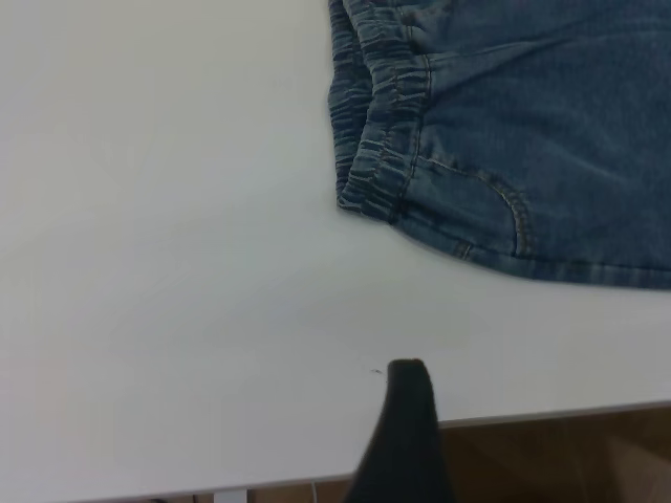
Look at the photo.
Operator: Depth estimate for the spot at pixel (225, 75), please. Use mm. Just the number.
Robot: 509
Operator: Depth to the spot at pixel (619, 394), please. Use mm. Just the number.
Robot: 383
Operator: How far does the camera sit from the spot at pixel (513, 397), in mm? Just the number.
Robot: 386
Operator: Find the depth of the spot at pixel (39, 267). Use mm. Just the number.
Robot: 452
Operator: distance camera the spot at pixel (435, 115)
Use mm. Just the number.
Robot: 455
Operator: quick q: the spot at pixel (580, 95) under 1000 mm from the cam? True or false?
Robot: true
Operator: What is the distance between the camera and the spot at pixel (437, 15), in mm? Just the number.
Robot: 485
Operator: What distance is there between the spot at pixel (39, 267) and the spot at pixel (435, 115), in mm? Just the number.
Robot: 297
